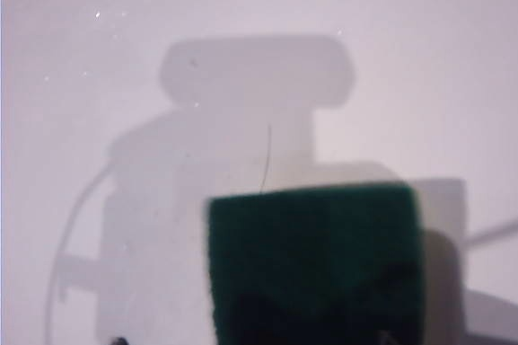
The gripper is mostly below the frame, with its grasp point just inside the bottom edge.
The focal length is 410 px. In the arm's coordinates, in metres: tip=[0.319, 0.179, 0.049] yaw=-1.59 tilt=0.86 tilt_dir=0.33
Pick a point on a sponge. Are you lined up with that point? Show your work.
Sponge: at (314, 260)
Spot straight below the gripper: (308, 322)
Error right in the picture ≈ 0.003 m
Error up in the picture ≈ 0.018 m
Picture right, in the arm's axes = (cos(yaw), sin(yaw)) = (cos(-1.59), sin(-1.59)) = (-0.019, -1.000)
Picture up, in the arm's axes = (-sin(yaw), cos(yaw)) = (1.000, -0.019)
Move = error right × picture right + error up × picture up = 0.003 × (-0.019, -1.000) + 0.018 × (1.000, -0.019) = (0.018, -0.003) m
Target = tip + move = (0.319, 0.179) + (0.018, -0.003) = (0.337, 0.176) m
Distance to move = √(0.018² + (-0.003)²) = 0.018 m
Lined up (within 0.02 m)? 0.018 < 0.02, so yes
